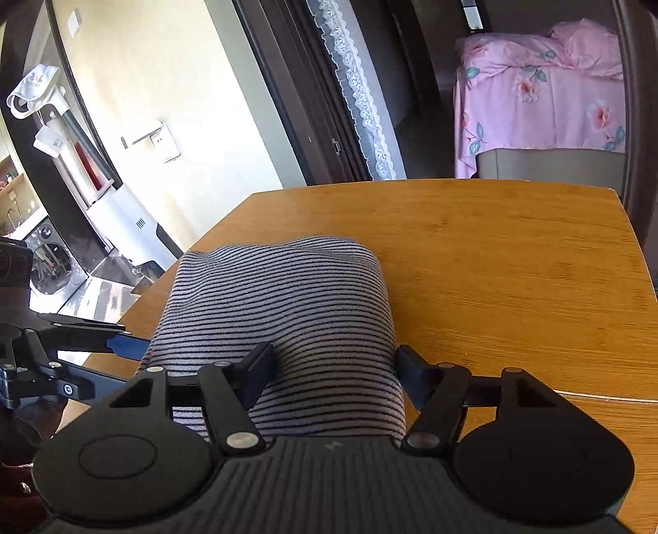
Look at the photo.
ok so the pink flowered bed @ x=542, y=90 and the garment @ x=279, y=304, which one is further away from the camera in this shot pink flowered bed
ok so the point at x=285, y=20 and the white appliance @ x=127, y=229, which one is further away from the camera in this shot white appliance @ x=127, y=229
ok so the point at x=156, y=100 and the point at x=479, y=71, which one is further away from the camera in this shot point at x=479, y=71
ok so the point at x=508, y=124 and the point at x=101, y=355, which one is further away from the camera in this shot point at x=508, y=124
ok so the point at x=380, y=48 and the point at x=267, y=332, which one is further away from the camera in this shot point at x=380, y=48
How distant is the white appliance @ x=127, y=229 from the garment @ x=279, y=304 in cm? 76.6
